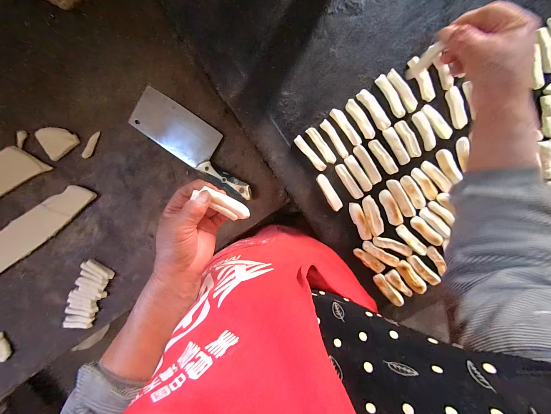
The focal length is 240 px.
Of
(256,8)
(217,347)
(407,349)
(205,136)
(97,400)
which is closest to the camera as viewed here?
(407,349)

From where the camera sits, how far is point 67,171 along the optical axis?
56.6cm

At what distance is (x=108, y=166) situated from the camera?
1.778ft

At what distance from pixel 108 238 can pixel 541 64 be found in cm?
88.9

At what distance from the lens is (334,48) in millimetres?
407

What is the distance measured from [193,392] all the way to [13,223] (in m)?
0.679

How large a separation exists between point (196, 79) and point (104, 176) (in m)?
0.312

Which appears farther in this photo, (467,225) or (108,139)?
(108,139)

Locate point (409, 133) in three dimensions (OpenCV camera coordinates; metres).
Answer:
(0.227, -0.124, 0.404)

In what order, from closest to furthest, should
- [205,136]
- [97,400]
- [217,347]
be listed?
[217,347]
[97,400]
[205,136]

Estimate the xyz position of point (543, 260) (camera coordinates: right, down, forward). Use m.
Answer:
(0.265, 0.053, 0.236)

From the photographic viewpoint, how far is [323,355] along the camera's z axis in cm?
16.7

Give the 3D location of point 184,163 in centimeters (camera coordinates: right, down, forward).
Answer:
(-19.9, -9.4, 51.9)

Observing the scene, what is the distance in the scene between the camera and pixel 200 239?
32.2 cm

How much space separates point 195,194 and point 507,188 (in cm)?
35.4

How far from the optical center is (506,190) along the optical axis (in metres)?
0.257

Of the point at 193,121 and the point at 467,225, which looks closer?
the point at 467,225

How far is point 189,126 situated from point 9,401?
1.894 m

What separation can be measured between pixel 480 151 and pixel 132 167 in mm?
622

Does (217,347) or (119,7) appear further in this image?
(119,7)

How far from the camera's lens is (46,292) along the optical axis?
2.115 ft

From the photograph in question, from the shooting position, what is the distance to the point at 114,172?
54.4 cm

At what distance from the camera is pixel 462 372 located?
0.516 feet
